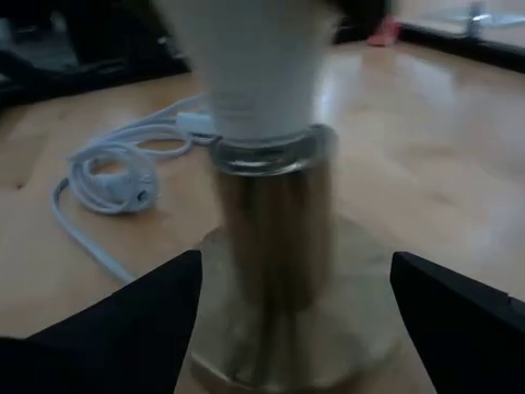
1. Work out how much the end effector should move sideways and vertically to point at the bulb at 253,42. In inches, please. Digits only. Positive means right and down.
-0.5, -2.4
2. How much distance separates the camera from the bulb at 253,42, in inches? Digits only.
3.6
